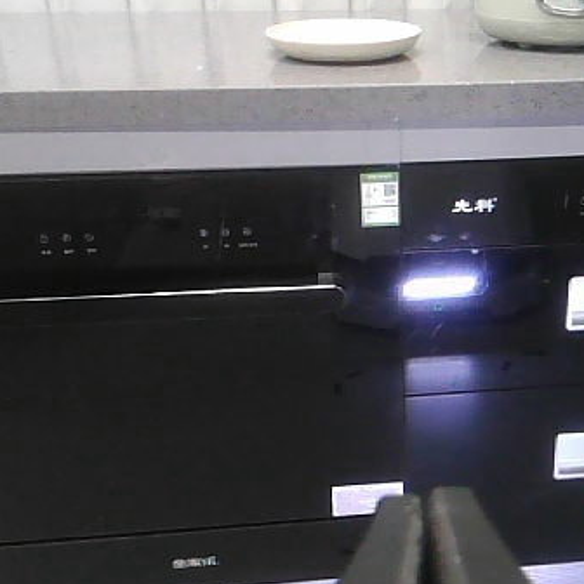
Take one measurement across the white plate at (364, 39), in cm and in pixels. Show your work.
True size ≈ 16.8 cm
Opposite edges: (273, 42), (416, 38)
Size in pixels = sqrt((416 - 273)^2 + (42 - 38)^2) = 143 px
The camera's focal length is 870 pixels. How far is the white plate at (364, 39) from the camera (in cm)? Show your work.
Distance = focal length * true size / size in pixels = 870 * 16.8 / 143 = 102.2 cm
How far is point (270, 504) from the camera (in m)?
1.172
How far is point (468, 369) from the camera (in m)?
1.110
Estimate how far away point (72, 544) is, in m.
1.161
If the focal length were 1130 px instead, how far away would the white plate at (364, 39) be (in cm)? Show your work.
Distance = focal length * true size / size in pixels = 1130 * 16.8 / 143 = 132.8 cm
